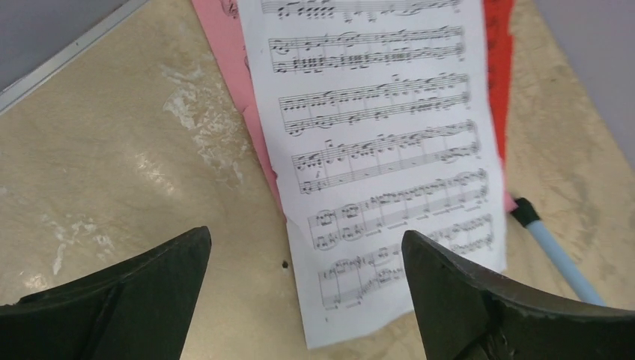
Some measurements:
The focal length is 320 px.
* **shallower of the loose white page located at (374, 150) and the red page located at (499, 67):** loose white page
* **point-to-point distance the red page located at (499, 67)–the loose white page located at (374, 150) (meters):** 0.156
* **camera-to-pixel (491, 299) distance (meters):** 0.072
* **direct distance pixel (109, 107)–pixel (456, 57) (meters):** 0.271
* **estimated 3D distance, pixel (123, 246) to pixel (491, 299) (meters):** 0.207
